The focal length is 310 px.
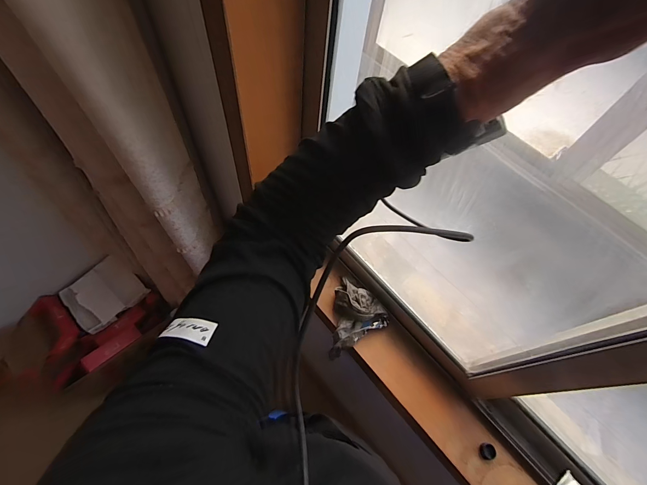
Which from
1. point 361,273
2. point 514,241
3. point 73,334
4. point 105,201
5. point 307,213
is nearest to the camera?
point 307,213

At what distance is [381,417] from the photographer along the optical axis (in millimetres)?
1207

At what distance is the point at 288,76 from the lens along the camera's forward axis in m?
0.462

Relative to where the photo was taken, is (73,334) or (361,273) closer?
(361,273)

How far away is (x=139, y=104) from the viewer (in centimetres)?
50.0

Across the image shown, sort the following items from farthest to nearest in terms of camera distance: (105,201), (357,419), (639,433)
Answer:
1. (639,433)
2. (357,419)
3. (105,201)

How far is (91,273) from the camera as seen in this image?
104.5cm

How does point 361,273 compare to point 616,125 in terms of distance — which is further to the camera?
point 616,125

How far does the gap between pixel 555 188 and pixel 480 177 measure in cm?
36.7

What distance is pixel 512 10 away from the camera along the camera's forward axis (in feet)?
0.630

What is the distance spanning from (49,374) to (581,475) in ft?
4.612

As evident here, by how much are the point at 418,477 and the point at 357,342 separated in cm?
81.9

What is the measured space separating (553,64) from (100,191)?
915 mm

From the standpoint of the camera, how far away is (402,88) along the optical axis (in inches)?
8.49

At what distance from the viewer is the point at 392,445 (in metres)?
1.171

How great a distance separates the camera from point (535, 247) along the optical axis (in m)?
1.836

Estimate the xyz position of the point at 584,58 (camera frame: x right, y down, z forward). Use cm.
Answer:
(15.3, -10.8, 18.3)

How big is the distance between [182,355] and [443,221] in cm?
177.7

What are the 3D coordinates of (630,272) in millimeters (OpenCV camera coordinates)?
(1451, 143, 1479)

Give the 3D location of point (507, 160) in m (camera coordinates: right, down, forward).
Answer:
(0.991, -0.442, 1.691)

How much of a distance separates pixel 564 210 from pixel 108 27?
1.905 metres

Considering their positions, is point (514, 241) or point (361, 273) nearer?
point (361, 273)

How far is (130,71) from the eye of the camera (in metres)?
0.470
